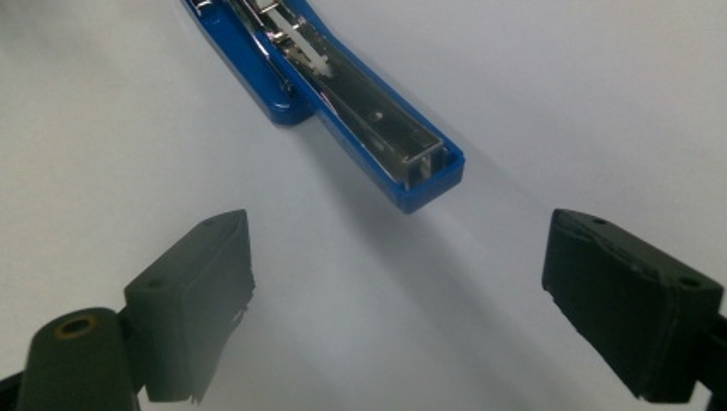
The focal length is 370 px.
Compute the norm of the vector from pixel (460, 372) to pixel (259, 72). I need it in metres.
0.158 m
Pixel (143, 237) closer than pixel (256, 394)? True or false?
false
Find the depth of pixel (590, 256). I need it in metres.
0.079 m
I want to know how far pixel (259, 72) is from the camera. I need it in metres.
0.180 m
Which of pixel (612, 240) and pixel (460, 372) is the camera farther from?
pixel (460, 372)
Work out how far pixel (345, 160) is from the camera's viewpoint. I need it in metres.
0.171 m
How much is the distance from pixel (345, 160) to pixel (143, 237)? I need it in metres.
0.095 m
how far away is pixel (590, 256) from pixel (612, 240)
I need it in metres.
0.005 m
